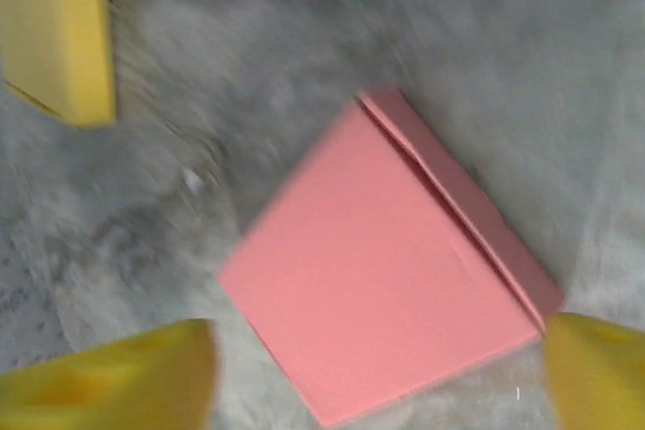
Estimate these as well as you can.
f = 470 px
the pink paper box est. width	0.13 m
